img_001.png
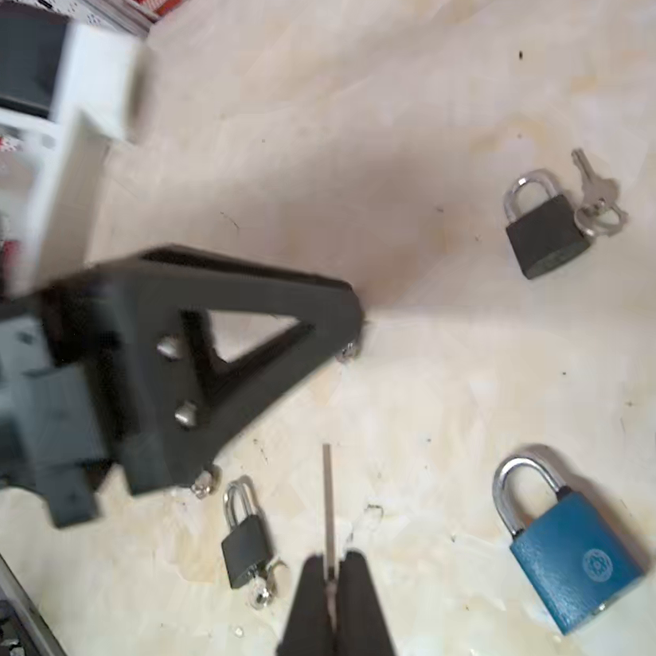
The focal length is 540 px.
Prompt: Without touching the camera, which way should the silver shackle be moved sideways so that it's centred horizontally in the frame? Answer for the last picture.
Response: left

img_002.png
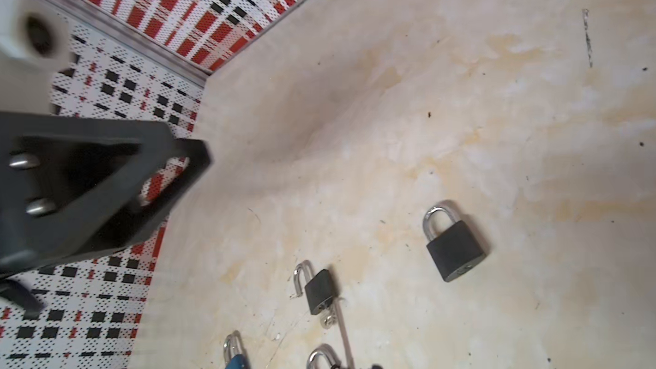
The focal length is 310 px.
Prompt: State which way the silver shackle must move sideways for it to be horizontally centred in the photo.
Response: left

